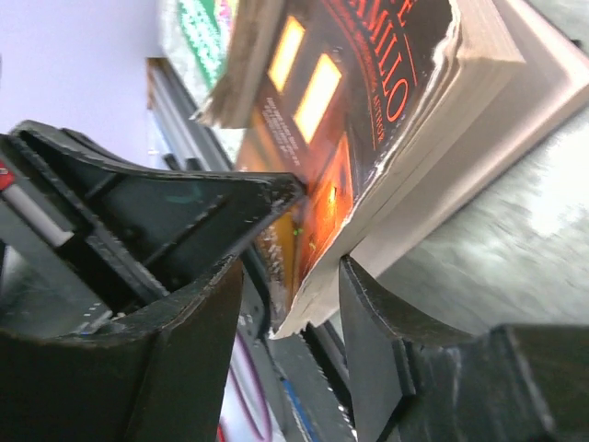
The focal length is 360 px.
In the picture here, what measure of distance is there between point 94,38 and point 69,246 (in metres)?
0.40

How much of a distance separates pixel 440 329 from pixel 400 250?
0.265ft

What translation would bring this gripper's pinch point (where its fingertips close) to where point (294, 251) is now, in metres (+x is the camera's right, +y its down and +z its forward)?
(0.002, -0.002, 0.038)

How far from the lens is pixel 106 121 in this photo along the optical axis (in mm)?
517

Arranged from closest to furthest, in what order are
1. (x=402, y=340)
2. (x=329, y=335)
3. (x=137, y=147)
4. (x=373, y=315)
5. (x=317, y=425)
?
(x=402, y=340) < (x=373, y=315) < (x=329, y=335) < (x=317, y=425) < (x=137, y=147)

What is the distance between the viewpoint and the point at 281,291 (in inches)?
7.56

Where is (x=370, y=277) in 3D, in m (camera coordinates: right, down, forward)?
(0.022, 0.019, 0.115)

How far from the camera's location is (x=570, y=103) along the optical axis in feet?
0.31

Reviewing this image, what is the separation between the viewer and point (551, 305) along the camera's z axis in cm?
10.8

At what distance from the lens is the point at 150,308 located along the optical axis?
0.294 feet

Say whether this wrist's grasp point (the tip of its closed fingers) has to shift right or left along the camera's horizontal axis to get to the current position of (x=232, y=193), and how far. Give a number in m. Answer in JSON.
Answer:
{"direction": "left", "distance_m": 0.028}

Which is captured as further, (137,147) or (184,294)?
(137,147)

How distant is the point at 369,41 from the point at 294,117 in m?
0.06

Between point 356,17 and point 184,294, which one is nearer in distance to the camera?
point 184,294

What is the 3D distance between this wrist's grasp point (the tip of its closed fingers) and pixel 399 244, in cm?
4.7

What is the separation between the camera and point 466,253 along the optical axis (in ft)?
0.43

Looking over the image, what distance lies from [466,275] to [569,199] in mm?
45

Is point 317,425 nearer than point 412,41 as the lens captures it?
No

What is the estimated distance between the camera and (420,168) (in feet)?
0.36

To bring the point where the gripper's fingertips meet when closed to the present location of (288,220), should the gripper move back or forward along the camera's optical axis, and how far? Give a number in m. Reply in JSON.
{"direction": "forward", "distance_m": 0.043}

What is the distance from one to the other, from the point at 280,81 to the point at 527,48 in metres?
0.11

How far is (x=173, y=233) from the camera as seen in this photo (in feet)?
0.54

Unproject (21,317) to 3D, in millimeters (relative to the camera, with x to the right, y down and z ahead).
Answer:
(-118, 41, 150)

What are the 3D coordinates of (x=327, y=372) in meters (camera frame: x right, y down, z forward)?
(0.017, 0.101, 0.239)

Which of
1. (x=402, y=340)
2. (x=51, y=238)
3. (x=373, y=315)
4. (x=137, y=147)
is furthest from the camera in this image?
(x=137, y=147)

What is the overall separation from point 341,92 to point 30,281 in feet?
0.49

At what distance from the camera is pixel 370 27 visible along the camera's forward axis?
121 millimetres
